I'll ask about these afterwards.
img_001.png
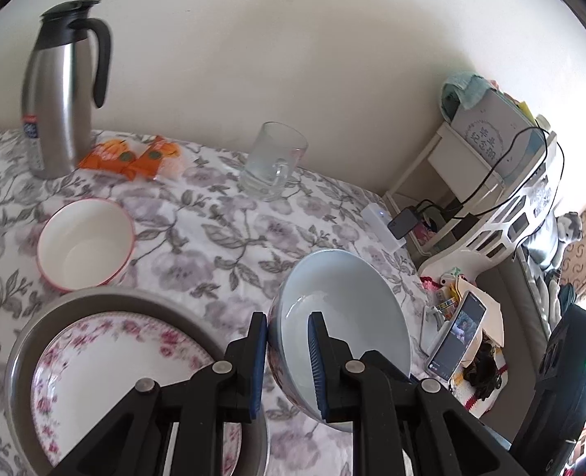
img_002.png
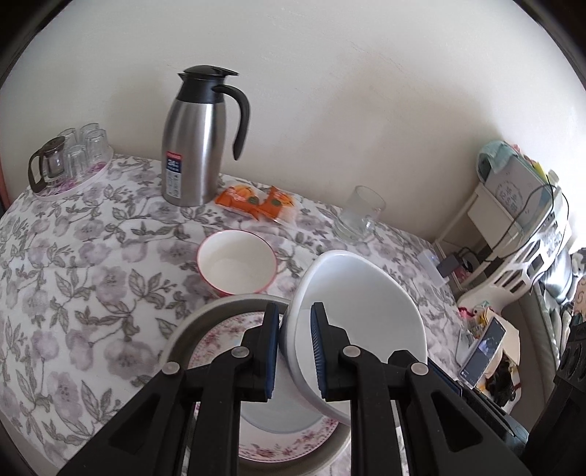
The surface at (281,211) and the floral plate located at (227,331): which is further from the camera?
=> surface at (281,211)
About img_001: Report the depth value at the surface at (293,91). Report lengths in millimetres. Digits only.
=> 448
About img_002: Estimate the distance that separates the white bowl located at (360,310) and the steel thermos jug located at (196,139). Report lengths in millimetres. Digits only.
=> 366
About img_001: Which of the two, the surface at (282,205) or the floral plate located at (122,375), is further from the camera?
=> surface at (282,205)
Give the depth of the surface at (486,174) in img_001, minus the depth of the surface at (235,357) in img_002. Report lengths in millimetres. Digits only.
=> 349
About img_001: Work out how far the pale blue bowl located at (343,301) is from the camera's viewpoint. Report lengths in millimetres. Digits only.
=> 170
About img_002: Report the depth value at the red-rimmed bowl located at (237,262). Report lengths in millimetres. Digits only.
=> 368
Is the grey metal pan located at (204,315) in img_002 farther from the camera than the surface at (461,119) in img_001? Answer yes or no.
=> no
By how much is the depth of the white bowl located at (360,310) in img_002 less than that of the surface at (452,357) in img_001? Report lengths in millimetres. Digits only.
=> 188
